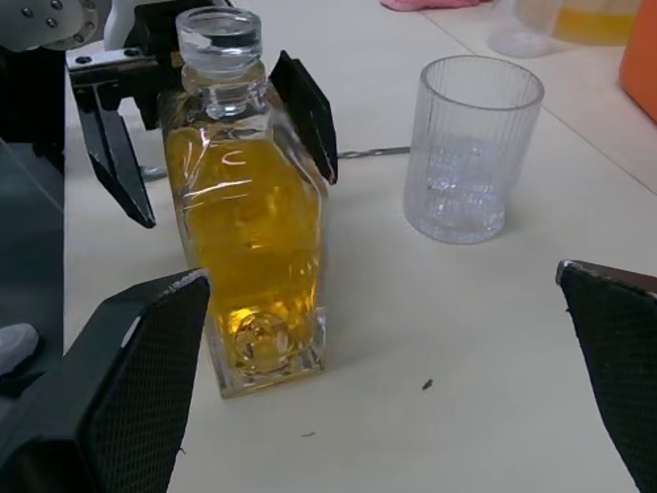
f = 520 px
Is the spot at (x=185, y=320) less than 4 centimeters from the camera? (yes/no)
no

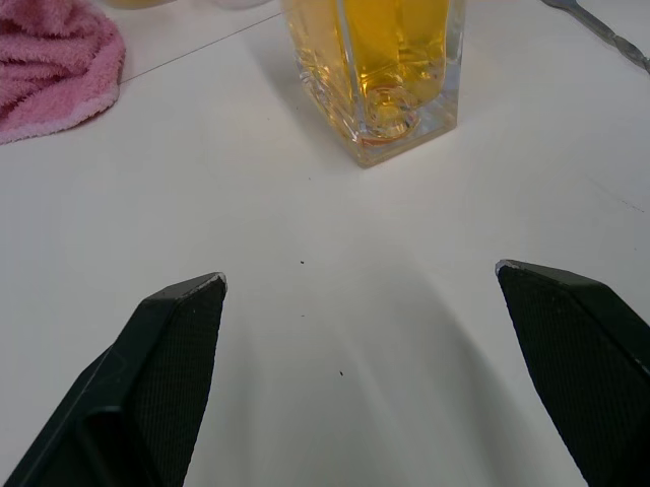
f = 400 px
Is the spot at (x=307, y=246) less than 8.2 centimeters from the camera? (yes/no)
no

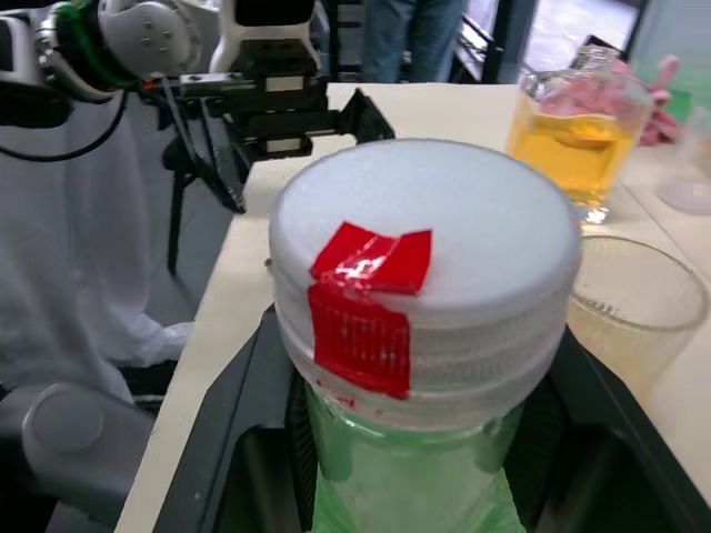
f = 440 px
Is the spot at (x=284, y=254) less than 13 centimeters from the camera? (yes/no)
yes

